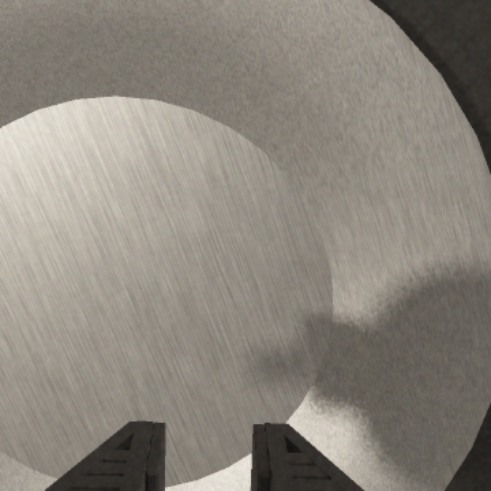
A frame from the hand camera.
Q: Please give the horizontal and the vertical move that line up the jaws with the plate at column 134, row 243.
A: You'd go 2.3 centimeters to the left and 2.1 centimeters up.
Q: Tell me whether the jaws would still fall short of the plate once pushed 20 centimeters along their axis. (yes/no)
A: no
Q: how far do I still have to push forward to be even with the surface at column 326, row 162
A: Still 8.2 centimeters.
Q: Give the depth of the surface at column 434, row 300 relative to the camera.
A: Roughly 21.6 centimeters.
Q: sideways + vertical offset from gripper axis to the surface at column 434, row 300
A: 6.5 centimeters to the right and 0.6 centimeters up, then it's aligned.
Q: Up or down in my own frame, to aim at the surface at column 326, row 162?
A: Direction: up.
